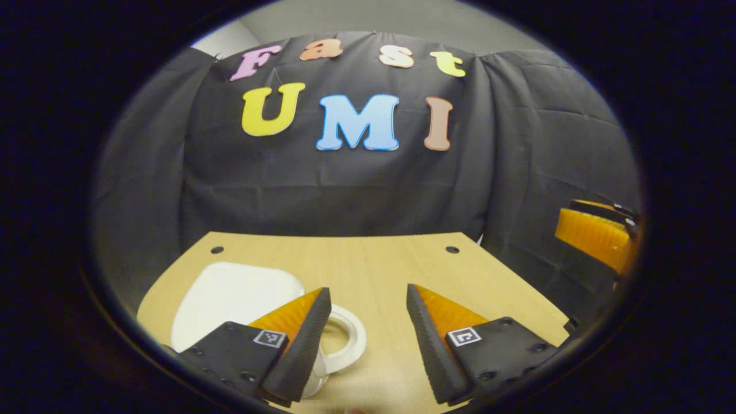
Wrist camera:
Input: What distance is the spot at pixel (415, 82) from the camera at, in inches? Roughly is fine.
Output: 29
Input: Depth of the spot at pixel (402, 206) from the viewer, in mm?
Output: 905
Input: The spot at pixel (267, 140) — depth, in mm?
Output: 755
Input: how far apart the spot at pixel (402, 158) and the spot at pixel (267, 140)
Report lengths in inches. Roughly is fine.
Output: 27
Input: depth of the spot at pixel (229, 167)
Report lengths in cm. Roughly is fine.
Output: 76
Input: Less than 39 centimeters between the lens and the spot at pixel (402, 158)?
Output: no
